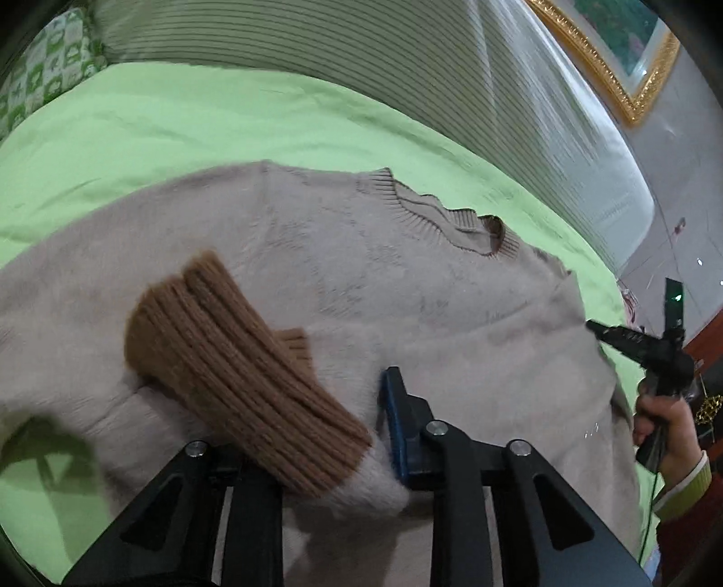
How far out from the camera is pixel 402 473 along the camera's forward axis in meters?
0.067

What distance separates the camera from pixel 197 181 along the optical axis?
154 millimetres

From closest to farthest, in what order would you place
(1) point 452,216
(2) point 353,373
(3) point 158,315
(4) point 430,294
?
(3) point 158,315 < (2) point 353,373 < (4) point 430,294 < (1) point 452,216

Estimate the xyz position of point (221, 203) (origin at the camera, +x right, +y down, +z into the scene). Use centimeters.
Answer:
(-8.8, -6.2, 15.5)

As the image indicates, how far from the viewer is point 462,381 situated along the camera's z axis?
14.8 cm

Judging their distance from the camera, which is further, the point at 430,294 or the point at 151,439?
the point at 430,294

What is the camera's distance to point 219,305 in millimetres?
69

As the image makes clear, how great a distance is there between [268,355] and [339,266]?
10.2cm

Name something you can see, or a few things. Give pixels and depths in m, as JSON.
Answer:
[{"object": "green bed", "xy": [181, 122], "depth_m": 0.182}, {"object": "brown-cuffed sleeve", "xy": [235, 361], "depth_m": 0.066}, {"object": "beige sweater", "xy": [429, 307], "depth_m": 0.171}]

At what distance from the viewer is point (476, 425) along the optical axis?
0.137m

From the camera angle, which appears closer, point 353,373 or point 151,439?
point 151,439

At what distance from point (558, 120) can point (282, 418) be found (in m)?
0.559

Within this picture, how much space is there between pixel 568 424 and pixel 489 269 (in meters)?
0.145

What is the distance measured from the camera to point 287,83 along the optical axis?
26.3cm

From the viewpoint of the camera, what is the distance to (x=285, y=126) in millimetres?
241

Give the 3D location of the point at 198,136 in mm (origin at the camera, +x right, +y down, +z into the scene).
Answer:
(-143, -146, 186)

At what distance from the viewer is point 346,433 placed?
7.2cm
